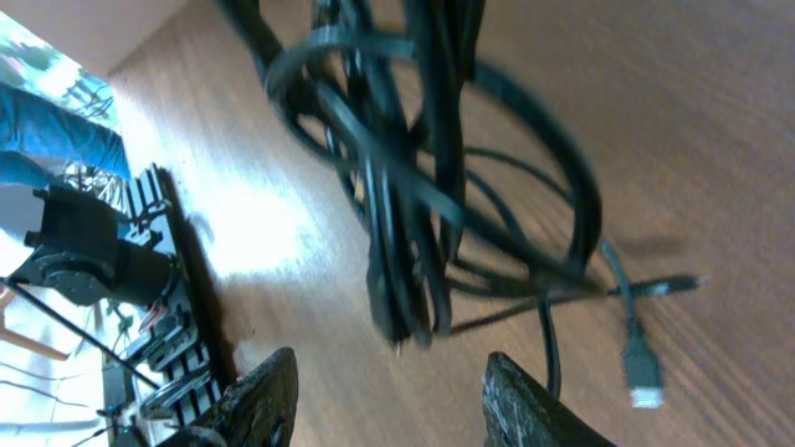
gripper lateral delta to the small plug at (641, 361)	6.8 inches to the right.
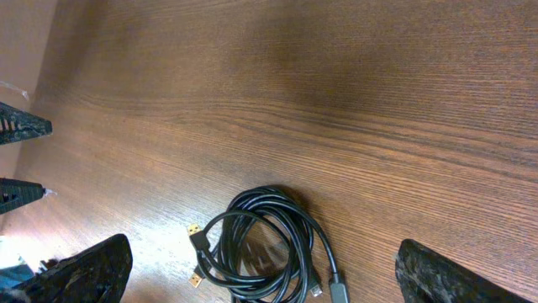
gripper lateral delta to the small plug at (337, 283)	2.4 inches to the right.
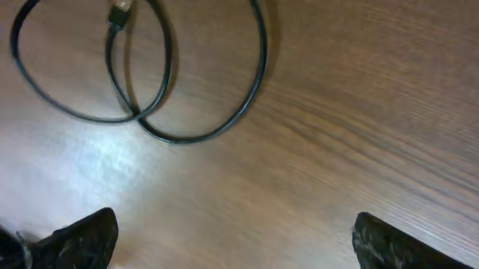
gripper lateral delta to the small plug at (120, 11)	4.5 inches to the left.
